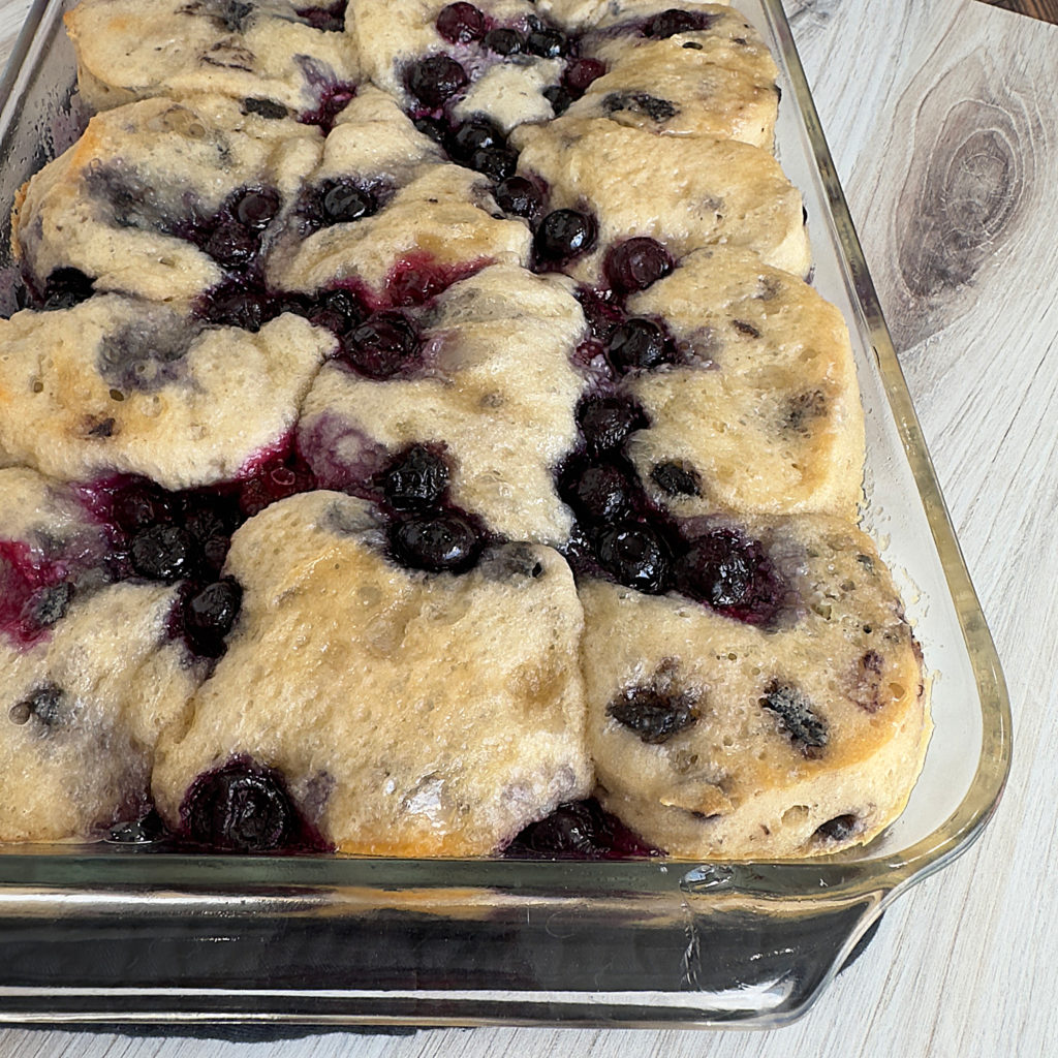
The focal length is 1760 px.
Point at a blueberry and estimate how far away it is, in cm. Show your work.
Position in the image: (240, 808)
Opposite edges: (181, 805), (296, 812)
Size in the image = √((296 − 181)² + (812 − 805)²) = 115 px
Physical size ≈ 1.7 cm
Depth = focal length × physical size ÷ size in the image = 1760 × 1.7 ÷ 115 = 26.0 cm
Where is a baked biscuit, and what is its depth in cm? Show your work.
Position in the image: (382, 691)
Opposite edges: (194, 701), (579, 681)
Size in the image = √((579 − 194)² + (701 − 681)²) = 386 px
Physical size ≈ 5.7 cm
Depth = focal length × physical size ÷ size in the image = 1760 × 5.7 ÷ 386 = 26.0 cm
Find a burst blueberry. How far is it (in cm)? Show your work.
Position in the image: (436, 542)
Opposite edges: (390, 539), (481, 545)
Size in the image = √((481 − 390)² + (545 − 539)²) = 91 px
Physical size ≈ 1.4 cm
Depth = focal length × physical size ÷ size in the image = 1760 × 1.4 ÷ 91 = 27.1 cm
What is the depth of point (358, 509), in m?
0.277
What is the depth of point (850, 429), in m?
0.300
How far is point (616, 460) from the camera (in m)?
0.294
